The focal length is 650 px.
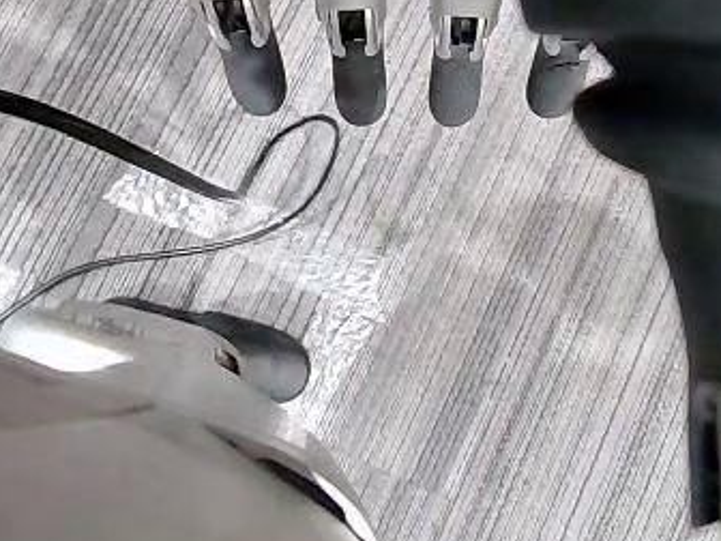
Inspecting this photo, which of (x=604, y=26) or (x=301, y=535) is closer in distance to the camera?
(x=604, y=26)

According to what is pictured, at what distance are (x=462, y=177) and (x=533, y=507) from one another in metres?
0.312

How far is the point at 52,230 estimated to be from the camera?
54.9 centimetres

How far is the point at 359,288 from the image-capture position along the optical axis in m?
0.572

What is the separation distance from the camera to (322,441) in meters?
0.577

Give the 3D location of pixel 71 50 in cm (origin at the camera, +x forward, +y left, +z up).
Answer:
(54.1, 23.4, 18.0)

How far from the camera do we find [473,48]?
160mm

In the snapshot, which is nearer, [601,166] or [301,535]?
[301,535]

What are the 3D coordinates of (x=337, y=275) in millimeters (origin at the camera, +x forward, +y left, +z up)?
(569, 18, -4)

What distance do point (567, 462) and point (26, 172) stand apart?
0.532m

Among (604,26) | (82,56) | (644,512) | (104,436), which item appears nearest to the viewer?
(604,26)

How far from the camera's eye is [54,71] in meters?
0.541

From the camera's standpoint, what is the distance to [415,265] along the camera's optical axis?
0.575 metres

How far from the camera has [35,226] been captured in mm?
548

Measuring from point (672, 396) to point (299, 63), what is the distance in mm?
472

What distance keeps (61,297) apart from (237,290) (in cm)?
13.7

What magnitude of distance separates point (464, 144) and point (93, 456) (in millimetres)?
505

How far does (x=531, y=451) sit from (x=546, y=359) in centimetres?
8.6

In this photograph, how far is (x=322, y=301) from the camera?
1.868ft

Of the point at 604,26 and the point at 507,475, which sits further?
the point at 507,475

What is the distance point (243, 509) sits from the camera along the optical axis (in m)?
0.114

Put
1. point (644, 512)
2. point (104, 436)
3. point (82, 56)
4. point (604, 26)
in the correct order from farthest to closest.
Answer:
point (644, 512) → point (82, 56) → point (104, 436) → point (604, 26)

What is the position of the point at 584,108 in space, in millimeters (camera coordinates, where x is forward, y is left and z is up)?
(58, -21, 15)
